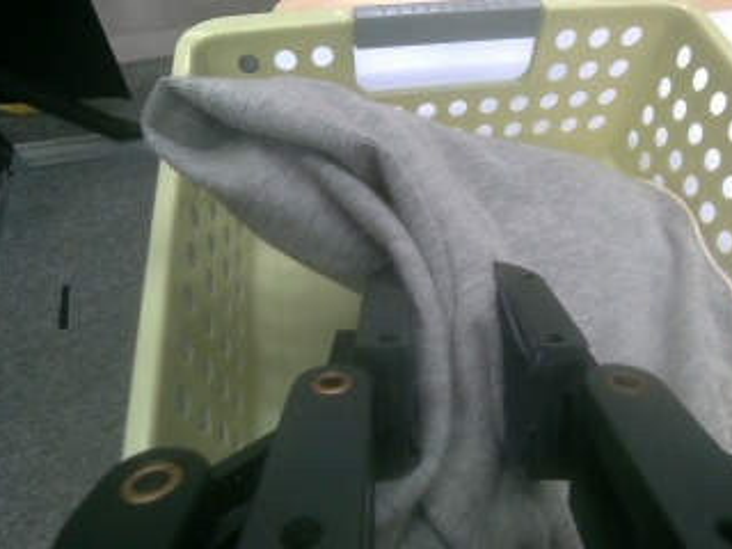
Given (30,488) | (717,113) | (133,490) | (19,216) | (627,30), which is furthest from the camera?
(19,216)

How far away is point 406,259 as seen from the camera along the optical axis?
0.092m

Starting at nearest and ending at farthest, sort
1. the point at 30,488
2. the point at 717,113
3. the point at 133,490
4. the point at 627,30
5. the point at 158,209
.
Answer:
1. the point at 133,490
2. the point at 158,209
3. the point at 717,113
4. the point at 627,30
5. the point at 30,488

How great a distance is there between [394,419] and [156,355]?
0.069 meters

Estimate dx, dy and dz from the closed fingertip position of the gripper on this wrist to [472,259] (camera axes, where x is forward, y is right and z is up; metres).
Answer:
(-0.013, 0.003, 0.009)

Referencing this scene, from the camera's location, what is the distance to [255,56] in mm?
197

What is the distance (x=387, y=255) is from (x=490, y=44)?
149mm

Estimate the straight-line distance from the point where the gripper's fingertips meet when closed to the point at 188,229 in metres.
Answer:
0.085

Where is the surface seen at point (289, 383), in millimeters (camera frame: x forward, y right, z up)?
(200, -30, -43)

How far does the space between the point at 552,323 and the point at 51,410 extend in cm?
100.8

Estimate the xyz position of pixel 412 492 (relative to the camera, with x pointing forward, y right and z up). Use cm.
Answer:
(7.7, 0.7, -3.4)

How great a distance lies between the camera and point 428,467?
3.12 inches

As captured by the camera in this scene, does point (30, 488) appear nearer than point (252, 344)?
No

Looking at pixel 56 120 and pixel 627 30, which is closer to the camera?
pixel 627 30

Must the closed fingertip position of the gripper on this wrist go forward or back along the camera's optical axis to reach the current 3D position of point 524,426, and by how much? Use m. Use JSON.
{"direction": "back", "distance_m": 0.034}

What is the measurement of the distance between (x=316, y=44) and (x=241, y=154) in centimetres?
12.4

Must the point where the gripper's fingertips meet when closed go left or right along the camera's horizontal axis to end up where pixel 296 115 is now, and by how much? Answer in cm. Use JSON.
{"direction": "left", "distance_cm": 3.2}

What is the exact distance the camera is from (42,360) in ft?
3.041

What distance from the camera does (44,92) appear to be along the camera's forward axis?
3.383 feet

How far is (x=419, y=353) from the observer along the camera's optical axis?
87mm

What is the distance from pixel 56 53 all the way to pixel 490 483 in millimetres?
1205

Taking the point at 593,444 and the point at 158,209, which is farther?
the point at 158,209

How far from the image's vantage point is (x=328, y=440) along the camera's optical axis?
0.060 metres

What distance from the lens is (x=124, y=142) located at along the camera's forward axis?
1170 millimetres

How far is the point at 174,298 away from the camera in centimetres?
13.5

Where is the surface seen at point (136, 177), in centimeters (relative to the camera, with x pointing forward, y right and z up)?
(113.1, -50.6, 21.5)
